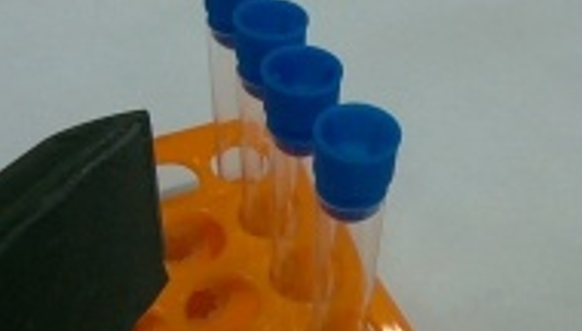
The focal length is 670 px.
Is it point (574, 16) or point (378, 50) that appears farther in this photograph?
point (574, 16)

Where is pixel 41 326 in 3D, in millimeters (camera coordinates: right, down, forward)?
(-23, 15, 71)

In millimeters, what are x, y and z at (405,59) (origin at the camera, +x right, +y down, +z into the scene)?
(58, -53, 327)

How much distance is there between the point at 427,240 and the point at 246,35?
135mm

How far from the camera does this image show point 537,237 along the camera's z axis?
25.1 cm

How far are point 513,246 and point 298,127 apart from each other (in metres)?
0.144

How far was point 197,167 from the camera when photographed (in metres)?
0.210

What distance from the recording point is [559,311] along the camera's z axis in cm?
22.9

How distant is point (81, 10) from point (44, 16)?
0.054ft

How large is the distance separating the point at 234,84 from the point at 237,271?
0.162ft

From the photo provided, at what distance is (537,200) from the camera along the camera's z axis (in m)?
0.265

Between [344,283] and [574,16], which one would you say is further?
[574,16]

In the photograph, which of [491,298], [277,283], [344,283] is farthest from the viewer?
[491,298]

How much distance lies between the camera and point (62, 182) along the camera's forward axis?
0.243 ft

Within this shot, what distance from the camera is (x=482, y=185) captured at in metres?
0.270

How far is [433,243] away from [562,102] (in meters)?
0.115

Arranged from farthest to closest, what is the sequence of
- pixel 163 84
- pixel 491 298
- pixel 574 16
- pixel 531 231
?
pixel 574 16
pixel 163 84
pixel 531 231
pixel 491 298

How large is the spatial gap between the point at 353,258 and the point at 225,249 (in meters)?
0.057

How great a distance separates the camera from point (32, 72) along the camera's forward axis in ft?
1.027

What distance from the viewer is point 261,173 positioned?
17.8cm

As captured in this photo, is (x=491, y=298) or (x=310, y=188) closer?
(x=310, y=188)

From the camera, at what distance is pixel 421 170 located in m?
0.276

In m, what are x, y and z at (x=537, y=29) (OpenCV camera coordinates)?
(0.137, -0.076, 0.350)
